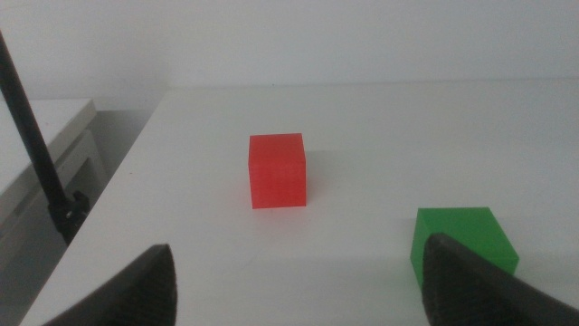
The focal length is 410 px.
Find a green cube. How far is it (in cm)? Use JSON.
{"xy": [469, 225], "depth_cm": 29.0}
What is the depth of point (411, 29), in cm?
59.0
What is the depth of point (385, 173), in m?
0.429
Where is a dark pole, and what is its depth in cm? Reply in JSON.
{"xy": [37, 144], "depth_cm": 43.3}
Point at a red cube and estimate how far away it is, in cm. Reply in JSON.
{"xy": [277, 170], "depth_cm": 35.7}
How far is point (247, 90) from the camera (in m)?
0.649
